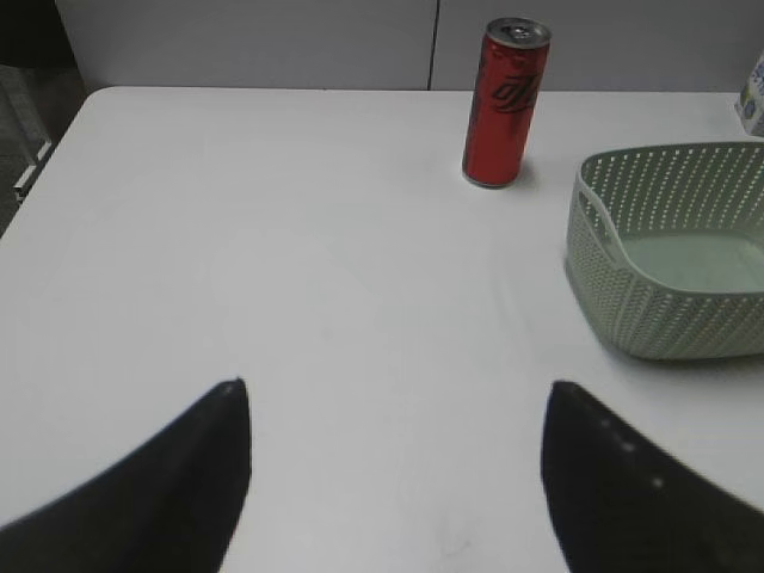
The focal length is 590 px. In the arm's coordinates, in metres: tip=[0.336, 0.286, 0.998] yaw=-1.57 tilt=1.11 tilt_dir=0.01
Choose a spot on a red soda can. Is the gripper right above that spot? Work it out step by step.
Red soda can: at (505, 103)
Where the gripper would land: below the image
Offset right in the image: about 0.098 m
Offset up in the image: about 0.383 m
Image right, in the arm's axes = (cos(yaw), sin(yaw)) = (cos(-1.57), sin(-1.57)) = (0.001, -1.000)
Image up, in the arm's axes = (-sin(yaw), cos(yaw)) = (1.000, 0.001)
Move = offset right * image right + offset up * image up = 0.098 * (0.001, -1.000) + 0.383 * (1.000, 0.001) = (0.383, -0.098) m
Target = tip + move = (0.336, 0.286) + (0.383, -0.098) = (0.719, 0.188) m
Distance to move = sqrt(0.383^2 + (-0.098)^2) = 0.395 m
Lined up (within 0.02 m)? 0.395 >= 0.02, so no
